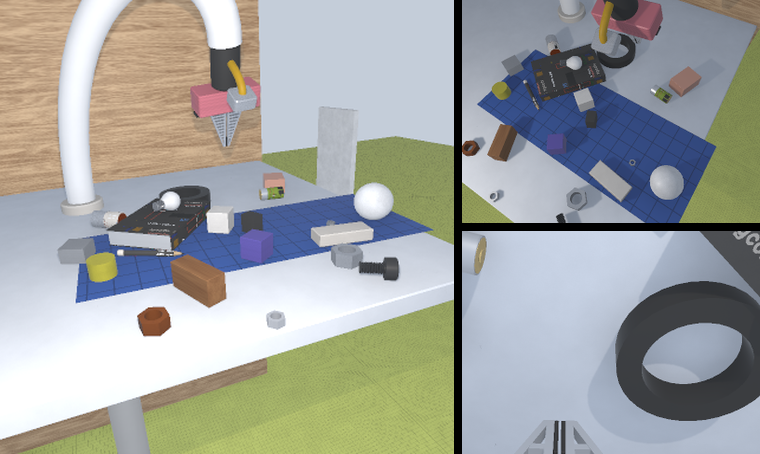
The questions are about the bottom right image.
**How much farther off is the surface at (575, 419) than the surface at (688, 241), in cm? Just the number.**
9.8

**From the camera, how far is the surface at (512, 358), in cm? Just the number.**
26.6

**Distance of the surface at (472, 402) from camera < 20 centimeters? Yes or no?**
No.

